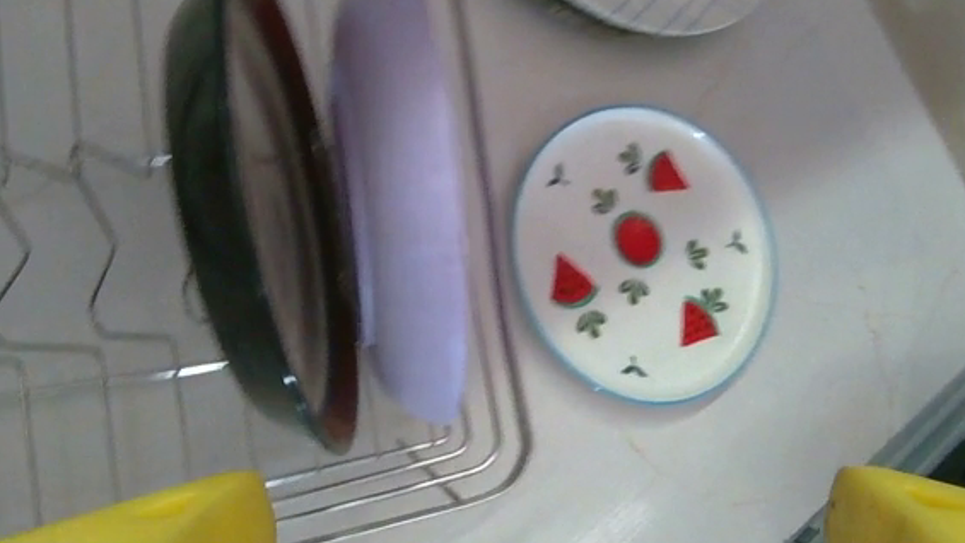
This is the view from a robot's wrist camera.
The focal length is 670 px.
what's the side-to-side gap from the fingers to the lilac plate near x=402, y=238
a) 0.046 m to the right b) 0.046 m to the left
b
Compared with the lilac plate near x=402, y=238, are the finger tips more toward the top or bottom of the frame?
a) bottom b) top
a
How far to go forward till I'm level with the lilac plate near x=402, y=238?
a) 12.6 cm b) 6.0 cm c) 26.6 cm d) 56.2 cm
a
